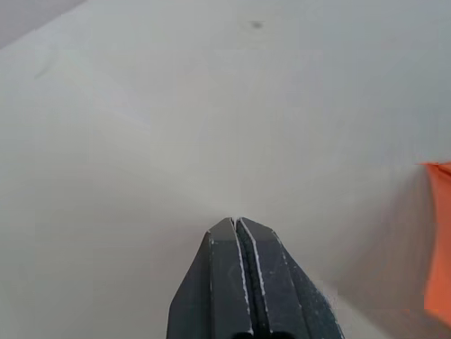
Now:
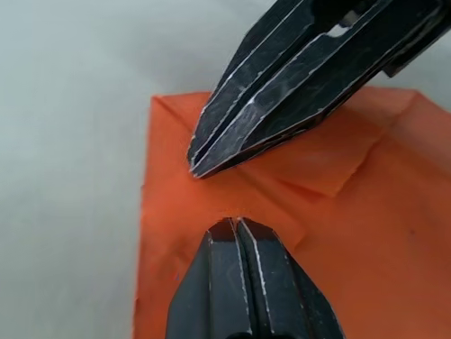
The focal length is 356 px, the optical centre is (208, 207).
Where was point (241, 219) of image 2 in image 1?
on the gripper
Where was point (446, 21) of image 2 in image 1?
out of view
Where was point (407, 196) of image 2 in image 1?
out of view
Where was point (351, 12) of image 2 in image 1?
out of view
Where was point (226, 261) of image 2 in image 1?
on the gripper
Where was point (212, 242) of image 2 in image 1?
on the gripper
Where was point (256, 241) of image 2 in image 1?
on the gripper
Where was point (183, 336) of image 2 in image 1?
on the gripper
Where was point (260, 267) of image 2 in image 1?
on the gripper
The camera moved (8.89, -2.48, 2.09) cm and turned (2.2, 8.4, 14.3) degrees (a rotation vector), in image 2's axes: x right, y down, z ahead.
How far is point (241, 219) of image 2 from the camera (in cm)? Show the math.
Match in image 1: it moves with the camera, so can't triangulate
Estimated depth ≈ 8.8 cm
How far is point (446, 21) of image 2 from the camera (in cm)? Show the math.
Match in image 1: out of view, so can't triangulate
Estimated depth ≈ 8.9 cm
